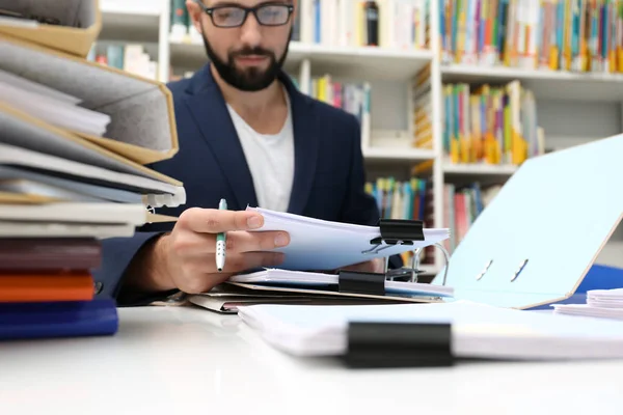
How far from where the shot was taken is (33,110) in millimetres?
386

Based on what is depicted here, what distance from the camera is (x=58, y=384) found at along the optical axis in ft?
0.96

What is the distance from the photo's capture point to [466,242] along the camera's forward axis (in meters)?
1.01

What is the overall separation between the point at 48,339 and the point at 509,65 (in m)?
2.28

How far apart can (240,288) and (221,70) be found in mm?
974

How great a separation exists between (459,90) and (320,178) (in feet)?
3.43

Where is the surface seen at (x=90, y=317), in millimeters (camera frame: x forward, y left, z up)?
(427, 186, -93)

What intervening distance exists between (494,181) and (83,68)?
2.20 metres

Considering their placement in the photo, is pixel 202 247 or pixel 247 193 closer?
pixel 202 247

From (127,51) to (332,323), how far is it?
1974mm

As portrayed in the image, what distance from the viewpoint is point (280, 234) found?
0.59 metres

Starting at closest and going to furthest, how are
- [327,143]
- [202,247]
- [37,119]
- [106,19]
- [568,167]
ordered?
[37,119], [202,247], [568,167], [327,143], [106,19]

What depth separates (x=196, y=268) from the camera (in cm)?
64

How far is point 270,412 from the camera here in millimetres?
240

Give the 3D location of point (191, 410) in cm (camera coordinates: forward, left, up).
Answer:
(24, 6, -10)

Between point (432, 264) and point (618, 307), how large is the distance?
165 centimetres

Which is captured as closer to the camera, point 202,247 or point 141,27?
point 202,247

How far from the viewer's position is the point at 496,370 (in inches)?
12.5

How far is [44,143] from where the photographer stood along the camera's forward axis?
386mm

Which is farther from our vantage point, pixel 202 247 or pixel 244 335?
pixel 202 247

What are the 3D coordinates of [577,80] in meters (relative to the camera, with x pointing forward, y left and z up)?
(2.31, -1.22, 0.58)

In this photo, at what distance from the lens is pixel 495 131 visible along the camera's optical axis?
88.1 inches

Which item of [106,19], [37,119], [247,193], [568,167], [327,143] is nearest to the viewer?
[37,119]
